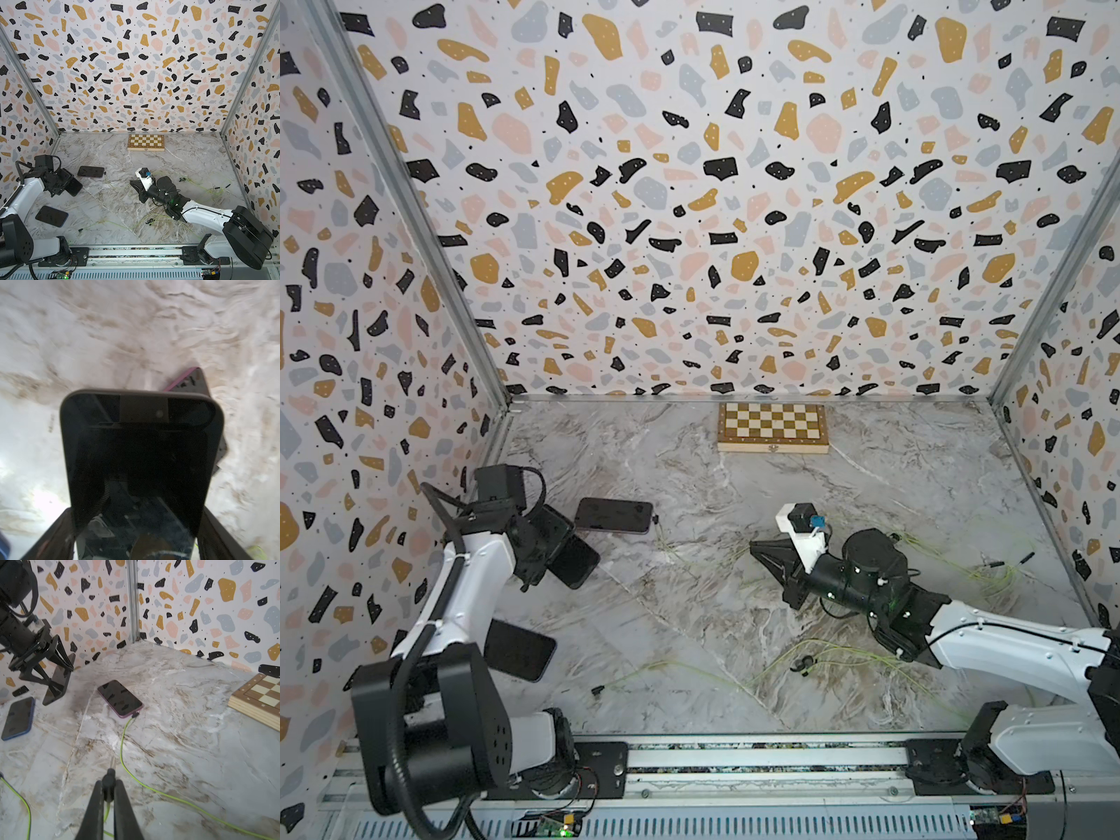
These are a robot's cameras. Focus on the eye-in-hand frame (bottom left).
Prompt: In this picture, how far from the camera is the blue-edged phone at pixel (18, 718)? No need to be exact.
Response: about 15 inches

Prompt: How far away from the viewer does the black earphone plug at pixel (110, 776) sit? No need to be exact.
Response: about 4 inches

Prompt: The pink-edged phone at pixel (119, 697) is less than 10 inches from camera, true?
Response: no

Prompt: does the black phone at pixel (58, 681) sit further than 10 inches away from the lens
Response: yes

